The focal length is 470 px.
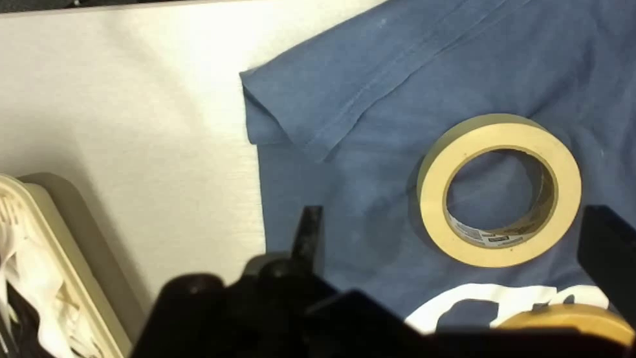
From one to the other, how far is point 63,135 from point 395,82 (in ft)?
0.855

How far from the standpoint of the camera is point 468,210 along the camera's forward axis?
1.188ft

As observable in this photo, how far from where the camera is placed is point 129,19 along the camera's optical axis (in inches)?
13.58

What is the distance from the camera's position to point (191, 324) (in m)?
0.099

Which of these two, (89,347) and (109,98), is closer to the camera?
(109,98)

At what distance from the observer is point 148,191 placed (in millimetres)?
396

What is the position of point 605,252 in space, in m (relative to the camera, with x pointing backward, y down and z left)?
(-0.136, 0.022, -0.086)

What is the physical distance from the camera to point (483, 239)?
358mm

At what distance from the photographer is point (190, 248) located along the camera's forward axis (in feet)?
1.350

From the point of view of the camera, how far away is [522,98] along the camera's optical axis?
32.5 cm

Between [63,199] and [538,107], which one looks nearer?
[538,107]

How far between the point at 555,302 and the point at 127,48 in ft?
1.262

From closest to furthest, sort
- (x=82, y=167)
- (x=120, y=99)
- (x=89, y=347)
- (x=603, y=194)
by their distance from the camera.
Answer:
(x=603, y=194) → (x=120, y=99) → (x=82, y=167) → (x=89, y=347)

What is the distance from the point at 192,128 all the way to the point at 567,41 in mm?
278

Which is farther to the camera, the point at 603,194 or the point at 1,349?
the point at 1,349

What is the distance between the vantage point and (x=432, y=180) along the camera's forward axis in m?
0.332

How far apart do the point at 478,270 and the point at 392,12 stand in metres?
0.212

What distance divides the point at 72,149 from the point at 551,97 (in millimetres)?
365

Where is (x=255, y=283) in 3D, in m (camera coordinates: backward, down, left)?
(-0.115, 0.025, 0.015)

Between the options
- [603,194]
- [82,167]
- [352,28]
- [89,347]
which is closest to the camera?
[352,28]

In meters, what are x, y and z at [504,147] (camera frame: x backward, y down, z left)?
(-0.316, -0.022, -0.128)

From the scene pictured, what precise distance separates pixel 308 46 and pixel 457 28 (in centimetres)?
10.1

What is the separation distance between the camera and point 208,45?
0.344m
